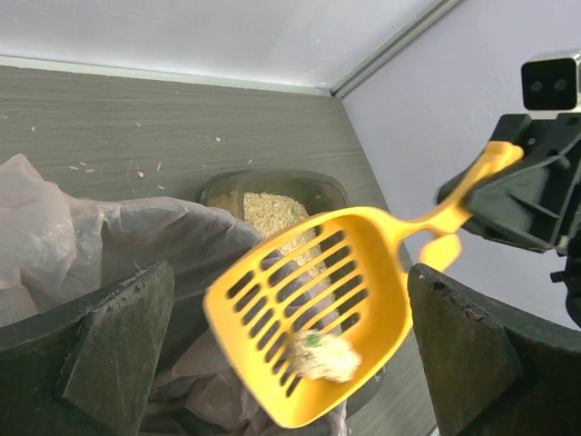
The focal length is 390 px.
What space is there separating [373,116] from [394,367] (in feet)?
1.791

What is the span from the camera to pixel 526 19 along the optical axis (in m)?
0.680

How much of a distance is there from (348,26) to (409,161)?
31.1 centimetres

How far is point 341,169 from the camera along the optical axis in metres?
0.831

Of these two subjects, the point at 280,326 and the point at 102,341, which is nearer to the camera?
the point at 102,341

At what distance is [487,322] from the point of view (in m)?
0.087

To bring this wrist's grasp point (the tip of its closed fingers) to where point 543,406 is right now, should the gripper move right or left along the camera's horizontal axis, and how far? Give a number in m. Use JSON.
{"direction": "right", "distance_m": 0.044}

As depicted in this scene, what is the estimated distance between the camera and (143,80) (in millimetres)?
594

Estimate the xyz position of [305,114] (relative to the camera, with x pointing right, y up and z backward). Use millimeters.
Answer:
(32, 215, -821)

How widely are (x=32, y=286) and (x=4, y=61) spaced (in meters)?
0.428

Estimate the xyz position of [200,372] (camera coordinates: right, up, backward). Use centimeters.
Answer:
(-7.5, -12.9, -32.6)

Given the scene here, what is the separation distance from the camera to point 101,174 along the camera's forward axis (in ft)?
1.626

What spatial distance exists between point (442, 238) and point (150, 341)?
6.81 inches

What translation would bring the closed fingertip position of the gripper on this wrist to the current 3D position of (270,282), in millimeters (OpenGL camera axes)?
(-10, -14, -53)

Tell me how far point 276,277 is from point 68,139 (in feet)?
1.344

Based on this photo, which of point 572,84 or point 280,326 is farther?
point 572,84

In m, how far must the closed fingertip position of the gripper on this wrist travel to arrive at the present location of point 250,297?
0.055

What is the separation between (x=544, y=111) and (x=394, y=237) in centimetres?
20.7

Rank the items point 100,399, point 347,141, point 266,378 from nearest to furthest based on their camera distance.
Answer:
point 100,399, point 266,378, point 347,141

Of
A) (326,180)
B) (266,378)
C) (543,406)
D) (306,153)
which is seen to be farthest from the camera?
(306,153)

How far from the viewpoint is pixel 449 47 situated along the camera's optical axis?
0.774 m

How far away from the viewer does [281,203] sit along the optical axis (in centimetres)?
65.2

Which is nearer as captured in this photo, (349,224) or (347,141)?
(349,224)

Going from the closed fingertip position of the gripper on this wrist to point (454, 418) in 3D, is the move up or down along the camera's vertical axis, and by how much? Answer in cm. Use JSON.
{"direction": "down", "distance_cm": 3.5}

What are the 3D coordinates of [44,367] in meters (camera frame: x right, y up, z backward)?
(-0.046, -0.028, -0.073)

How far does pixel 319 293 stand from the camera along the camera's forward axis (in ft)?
0.708

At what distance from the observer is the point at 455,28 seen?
761mm
